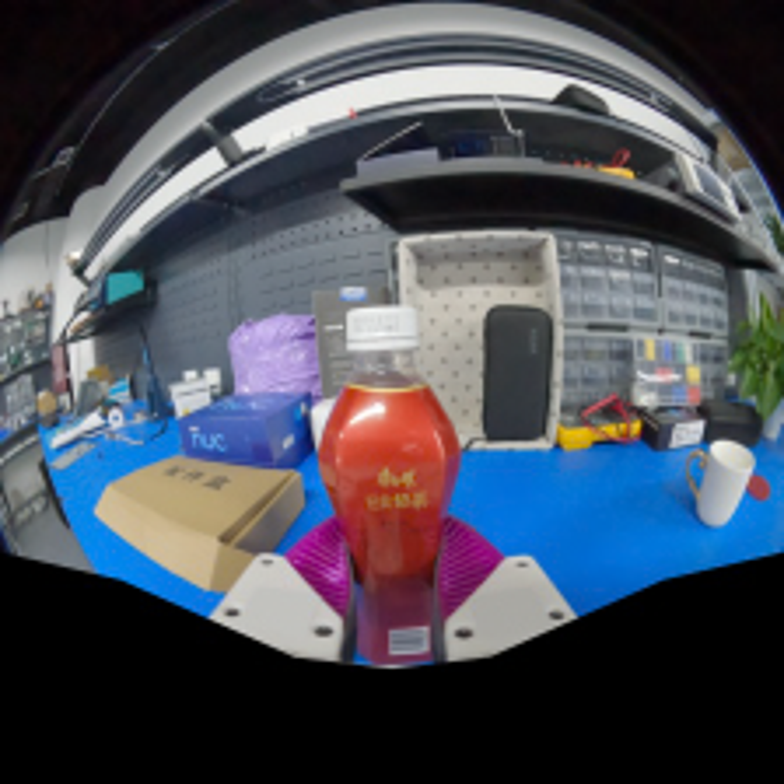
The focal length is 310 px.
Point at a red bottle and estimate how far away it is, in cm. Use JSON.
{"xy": [386, 453], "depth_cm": 8.7}
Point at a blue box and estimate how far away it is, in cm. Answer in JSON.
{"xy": [264, 428], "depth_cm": 39.2}
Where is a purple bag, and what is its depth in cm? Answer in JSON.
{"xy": [274, 351], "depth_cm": 56.9}
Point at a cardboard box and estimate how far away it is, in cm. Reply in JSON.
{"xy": [201, 519], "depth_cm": 22.2}
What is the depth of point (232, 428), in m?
0.400
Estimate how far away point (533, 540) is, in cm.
26.0
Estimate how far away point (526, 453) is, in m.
0.461
